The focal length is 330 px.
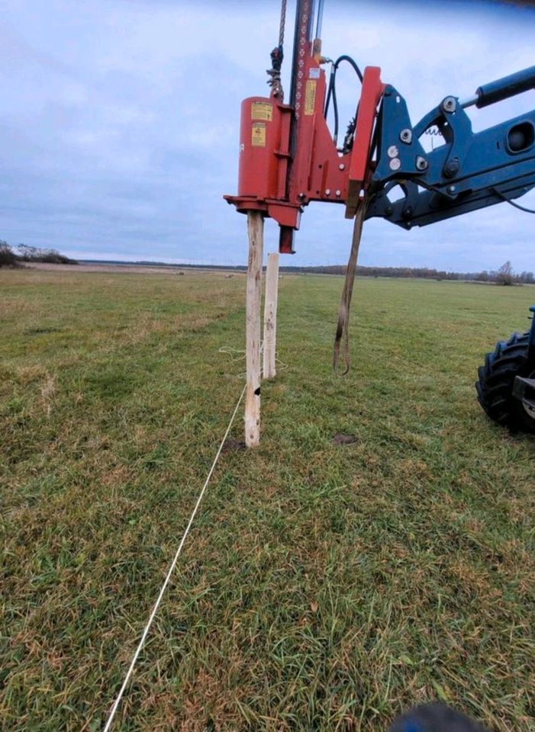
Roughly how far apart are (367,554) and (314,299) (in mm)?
16057

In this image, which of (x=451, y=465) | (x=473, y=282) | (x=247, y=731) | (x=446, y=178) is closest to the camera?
(x=247, y=731)

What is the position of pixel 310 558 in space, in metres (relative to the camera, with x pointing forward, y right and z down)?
(1.92, 0.25, 1.14)

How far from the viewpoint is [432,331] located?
9727mm

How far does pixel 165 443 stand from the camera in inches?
120

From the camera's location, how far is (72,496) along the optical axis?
2314 mm

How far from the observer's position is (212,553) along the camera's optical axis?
1.94 meters

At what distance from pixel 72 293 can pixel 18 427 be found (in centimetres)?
1439

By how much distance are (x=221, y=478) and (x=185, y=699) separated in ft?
4.51

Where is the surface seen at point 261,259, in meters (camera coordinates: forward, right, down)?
(2.47, -0.05, -0.81)

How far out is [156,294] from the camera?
15.8 m

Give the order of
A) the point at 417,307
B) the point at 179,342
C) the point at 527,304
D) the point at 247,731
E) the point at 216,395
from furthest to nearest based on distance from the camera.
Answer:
the point at 527,304
the point at 417,307
the point at 179,342
the point at 216,395
the point at 247,731

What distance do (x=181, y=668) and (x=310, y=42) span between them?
3.39 metres

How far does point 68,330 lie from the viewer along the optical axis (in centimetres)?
732

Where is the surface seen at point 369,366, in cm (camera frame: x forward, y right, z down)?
(578, 180, 1)

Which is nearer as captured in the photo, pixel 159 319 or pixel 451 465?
pixel 451 465

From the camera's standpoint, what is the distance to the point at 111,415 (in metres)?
3.50

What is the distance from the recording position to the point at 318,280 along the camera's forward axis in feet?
148

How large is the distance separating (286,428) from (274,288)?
1.96 meters

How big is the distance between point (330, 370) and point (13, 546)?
442 centimetres

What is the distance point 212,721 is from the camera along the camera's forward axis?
49.1 inches

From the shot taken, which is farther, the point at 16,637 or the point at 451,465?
the point at 451,465

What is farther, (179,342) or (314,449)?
(179,342)
